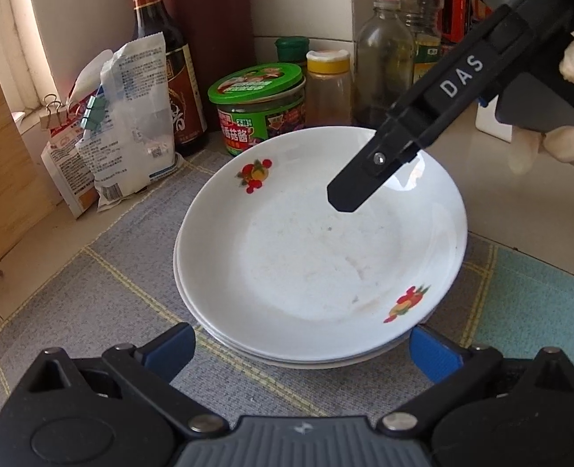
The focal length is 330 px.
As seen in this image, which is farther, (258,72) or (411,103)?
(258,72)

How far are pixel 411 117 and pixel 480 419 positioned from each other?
10.0cm

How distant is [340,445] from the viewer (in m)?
0.051

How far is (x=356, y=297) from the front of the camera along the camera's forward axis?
18.3cm

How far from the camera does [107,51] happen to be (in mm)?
297

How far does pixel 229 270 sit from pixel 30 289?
0.220 meters

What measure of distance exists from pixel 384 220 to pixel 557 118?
128 millimetres

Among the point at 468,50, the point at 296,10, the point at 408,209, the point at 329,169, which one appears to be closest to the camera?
the point at 468,50

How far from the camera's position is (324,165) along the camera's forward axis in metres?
0.240

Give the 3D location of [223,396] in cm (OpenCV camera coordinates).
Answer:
(-3.8, 9.4, 17.3)

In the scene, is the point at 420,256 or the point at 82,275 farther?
the point at 82,275

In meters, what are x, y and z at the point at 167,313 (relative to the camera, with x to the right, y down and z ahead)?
(-0.085, 0.056, 0.218)

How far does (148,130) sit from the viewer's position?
0.305 meters

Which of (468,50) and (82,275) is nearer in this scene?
(468,50)

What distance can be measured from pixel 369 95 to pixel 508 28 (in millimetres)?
269

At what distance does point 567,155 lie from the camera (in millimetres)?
129

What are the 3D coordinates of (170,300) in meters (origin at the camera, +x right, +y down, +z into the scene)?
(-0.085, 0.048, 0.226)

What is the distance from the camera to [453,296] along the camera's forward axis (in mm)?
204

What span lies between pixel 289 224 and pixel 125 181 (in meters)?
0.199

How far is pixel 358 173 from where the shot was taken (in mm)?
145

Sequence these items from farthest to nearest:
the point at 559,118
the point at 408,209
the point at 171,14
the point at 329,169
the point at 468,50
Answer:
the point at 171,14, the point at 329,169, the point at 408,209, the point at 559,118, the point at 468,50

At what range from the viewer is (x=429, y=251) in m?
0.172

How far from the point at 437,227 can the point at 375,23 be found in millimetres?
250
